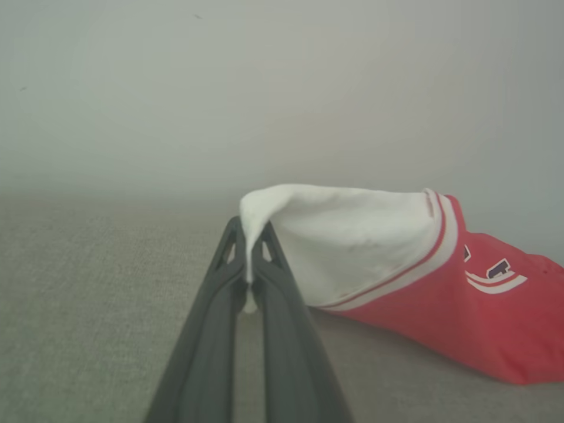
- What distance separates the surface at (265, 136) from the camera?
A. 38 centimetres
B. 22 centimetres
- A. 38 centimetres
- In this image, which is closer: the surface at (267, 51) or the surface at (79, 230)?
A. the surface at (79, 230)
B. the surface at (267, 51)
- A. the surface at (79, 230)
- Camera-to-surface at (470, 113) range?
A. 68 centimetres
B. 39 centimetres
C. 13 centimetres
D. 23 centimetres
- B. 39 centimetres
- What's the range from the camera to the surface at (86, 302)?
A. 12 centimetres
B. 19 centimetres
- B. 19 centimetres
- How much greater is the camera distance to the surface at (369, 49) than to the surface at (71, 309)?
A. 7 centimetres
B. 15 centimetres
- B. 15 centimetres
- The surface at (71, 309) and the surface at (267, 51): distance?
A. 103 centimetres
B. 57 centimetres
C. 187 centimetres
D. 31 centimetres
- D. 31 centimetres
